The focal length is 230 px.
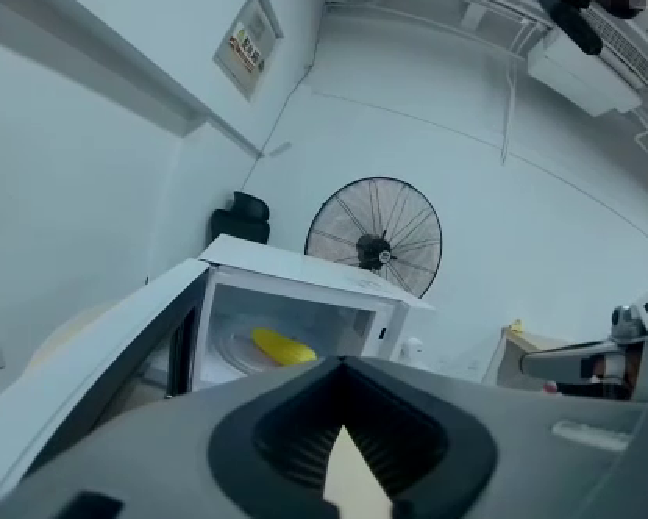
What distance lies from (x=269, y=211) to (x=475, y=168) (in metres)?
1.64

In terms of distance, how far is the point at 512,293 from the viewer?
158.9 cm

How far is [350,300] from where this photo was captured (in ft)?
1.32

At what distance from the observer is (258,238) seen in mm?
1666

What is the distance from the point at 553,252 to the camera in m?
1.49

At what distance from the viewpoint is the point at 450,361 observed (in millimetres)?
1742

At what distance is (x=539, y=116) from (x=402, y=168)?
4.686 feet

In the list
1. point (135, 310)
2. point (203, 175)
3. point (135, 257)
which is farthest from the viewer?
point (203, 175)

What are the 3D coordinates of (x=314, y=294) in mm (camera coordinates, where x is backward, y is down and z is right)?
(-377, 57, -15)

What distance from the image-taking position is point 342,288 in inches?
15.61

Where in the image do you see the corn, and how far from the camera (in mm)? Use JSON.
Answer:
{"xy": [284, 350], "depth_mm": 460}

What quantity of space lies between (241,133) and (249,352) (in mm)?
1315

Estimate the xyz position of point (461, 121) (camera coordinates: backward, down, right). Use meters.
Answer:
(-1.506, -1.083, 1.076)

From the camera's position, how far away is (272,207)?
1.78m

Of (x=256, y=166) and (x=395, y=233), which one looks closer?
(x=395, y=233)

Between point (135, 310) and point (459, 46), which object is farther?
point (459, 46)

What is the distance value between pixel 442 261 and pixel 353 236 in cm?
88.9

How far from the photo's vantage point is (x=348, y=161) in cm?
167.0
